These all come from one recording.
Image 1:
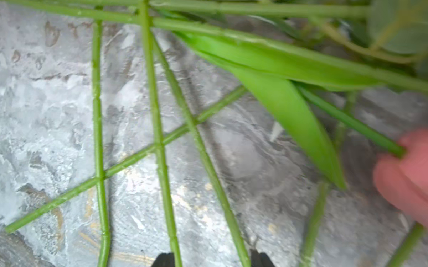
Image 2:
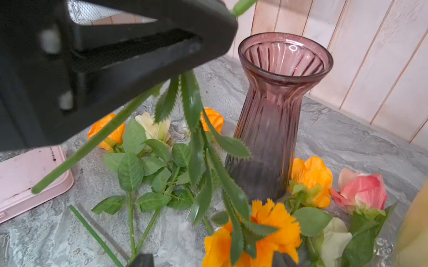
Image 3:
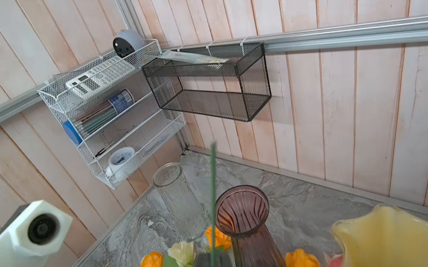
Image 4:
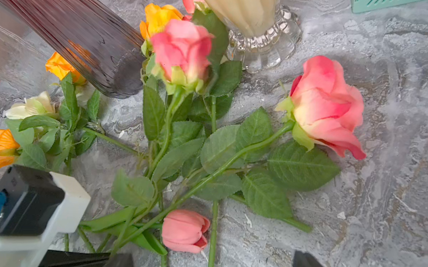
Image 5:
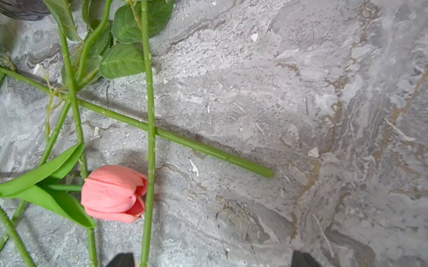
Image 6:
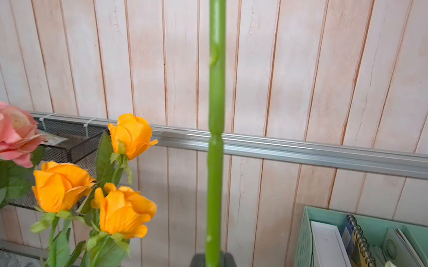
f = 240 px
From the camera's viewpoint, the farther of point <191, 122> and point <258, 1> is point <191, 122>.
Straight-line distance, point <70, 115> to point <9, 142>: 29 centimetres.
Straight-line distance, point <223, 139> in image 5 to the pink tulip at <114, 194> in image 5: 8 centimetres.
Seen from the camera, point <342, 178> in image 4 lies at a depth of 21 centimetres.
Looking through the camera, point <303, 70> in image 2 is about 28 centimetres away.
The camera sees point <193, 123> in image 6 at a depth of 52 centimetres.
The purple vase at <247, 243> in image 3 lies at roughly 42 centimetres from the camera.
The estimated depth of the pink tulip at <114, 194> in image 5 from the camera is 16 centimetres.
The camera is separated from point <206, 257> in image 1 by 16 centimetres.
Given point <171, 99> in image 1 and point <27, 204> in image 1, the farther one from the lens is point <27, 204> in image 1.
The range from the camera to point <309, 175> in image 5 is 15 centimetres.
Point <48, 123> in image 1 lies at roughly 17 centimetres from the camera.
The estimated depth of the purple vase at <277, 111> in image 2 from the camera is 27 centimetres.
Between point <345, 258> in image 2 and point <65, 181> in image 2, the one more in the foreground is point <345, 258> in image 2.
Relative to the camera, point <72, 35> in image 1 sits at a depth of 17 centimetres.
